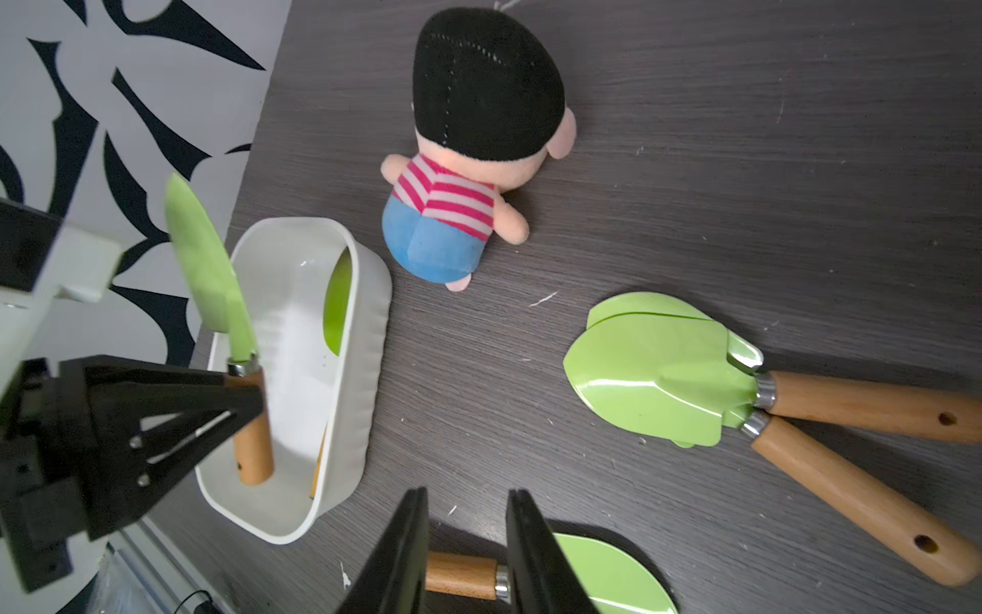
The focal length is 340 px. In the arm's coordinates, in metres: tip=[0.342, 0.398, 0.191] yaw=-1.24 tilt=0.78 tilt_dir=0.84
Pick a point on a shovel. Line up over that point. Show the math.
Shovel: pixel (660, 369)
Going straight down, the gripper lands at: (581, 430)
Error right in the image ≈ 0.053 m
Error up in the image ≈ 0.039 m
Image right, in the arm's axes = (cos(yaw), sin(yaw)) = (cos(-1.24), sin(-1.24)) = (0.325, -0.946)
Image up, in the arm's axes = (-sin(yaw), cos(yaw)) = (0.946, 0.325)
Move = error right × image right + error up × image up = 0.053 × (0.325, -0.946) + 0.039 × (0.946, 0.325) = (0.054, -0.037) m
New position = tip + move = (0.342, 0.398) + (0.054, -0.037) = (0.396, 0.361) m
Distance to move = √(0.054² + (-0.037)²) = 0.065 m
Already lined up (within 0.02 m)? 0.065 ≥ 0.02, so no
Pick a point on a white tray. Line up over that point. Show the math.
White tray: pixel (322, 387)
Going straight down, the gripper lands at: (581, 430)
Error right in the image ≈ -0.252 m
Error up in the image ≈ 0.026 m
Image right, in the arm's axes = (cos(yaw), sin(yaw)) = (cos(-1.24), sin(-1.24)) = (0.325, -0.946)
Image up, in the arm's axes = (-sin(yaw), cos(yaw)) = (0.946, 0.325)
Move = error right × image right + error up × image up = -0.252 × (0.325, -0.946) + 0.026 × (0.946, 0.325) = (-0.057, 0.247) m
New position = tip + move = (0.342, 0.398) + (-0.057, 0.247) = (0.285, 0.645) m
Distance to move = √((-0.057)² + 0.247²) = 0.253 m
Already lined up (within 0.02 m)? 0.253 ≥ 0.02, so no
